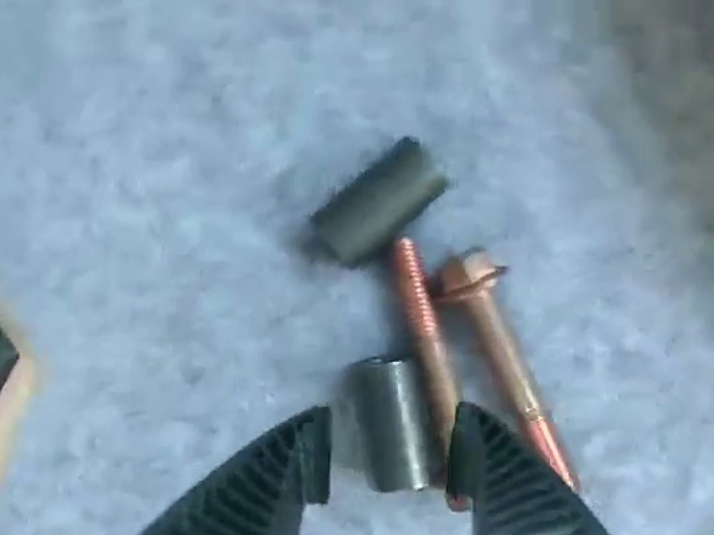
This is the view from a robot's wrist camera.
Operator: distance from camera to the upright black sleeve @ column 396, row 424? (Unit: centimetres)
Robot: Approximately 15.8 centimetres.
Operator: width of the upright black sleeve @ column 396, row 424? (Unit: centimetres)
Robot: Approximately 2.0 centimetres.
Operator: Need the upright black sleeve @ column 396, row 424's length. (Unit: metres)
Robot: Approximately 0.036 metres.
